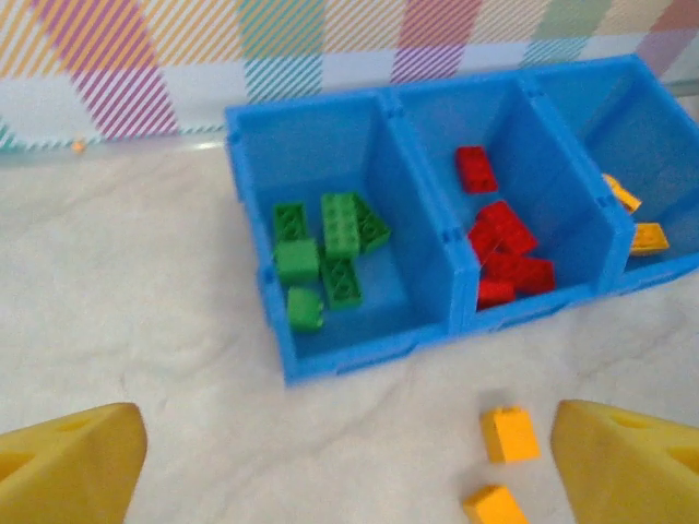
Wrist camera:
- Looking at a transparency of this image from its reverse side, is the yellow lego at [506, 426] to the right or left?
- Left.
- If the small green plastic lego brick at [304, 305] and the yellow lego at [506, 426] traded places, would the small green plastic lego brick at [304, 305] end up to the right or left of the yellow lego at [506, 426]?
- Right.
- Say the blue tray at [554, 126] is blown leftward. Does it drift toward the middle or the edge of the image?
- The middle.
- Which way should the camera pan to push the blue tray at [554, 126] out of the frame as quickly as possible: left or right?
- Left.
